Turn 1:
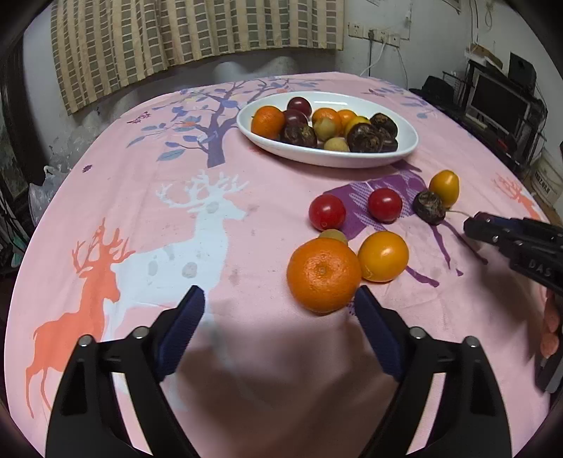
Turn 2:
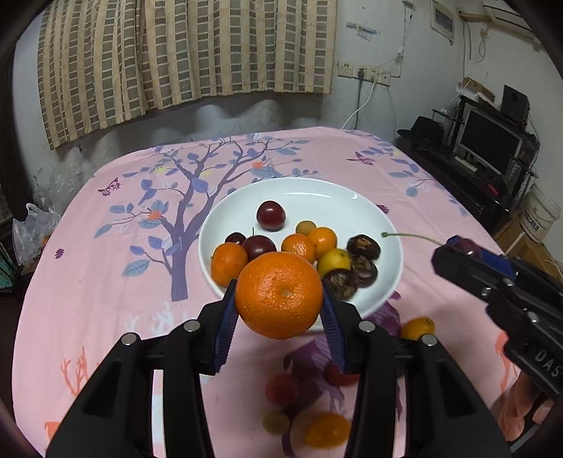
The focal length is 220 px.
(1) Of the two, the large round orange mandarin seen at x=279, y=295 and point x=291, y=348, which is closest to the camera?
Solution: The large round orange mandarin seen at x=279, y=295.
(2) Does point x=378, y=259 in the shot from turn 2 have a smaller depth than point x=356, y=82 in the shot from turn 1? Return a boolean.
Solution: True
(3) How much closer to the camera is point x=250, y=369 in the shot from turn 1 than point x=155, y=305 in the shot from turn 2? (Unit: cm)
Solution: 10.4 centimeters.
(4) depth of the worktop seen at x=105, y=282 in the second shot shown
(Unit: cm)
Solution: 22.3 centimeters.
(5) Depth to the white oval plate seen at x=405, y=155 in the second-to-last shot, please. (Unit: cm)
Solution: 19.7 centimeters.
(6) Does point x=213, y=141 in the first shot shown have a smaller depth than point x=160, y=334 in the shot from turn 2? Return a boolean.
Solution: False
